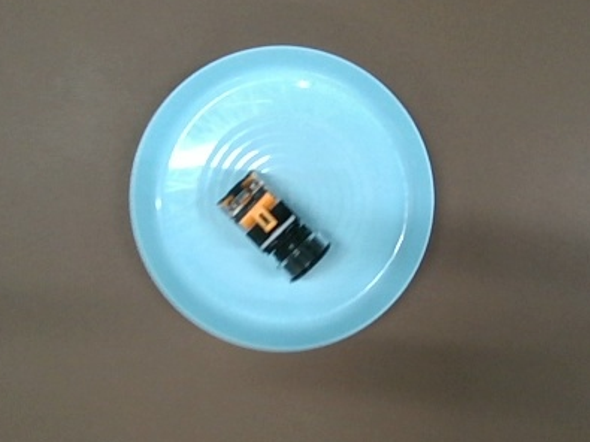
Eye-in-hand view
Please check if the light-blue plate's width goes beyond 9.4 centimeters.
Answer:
yes
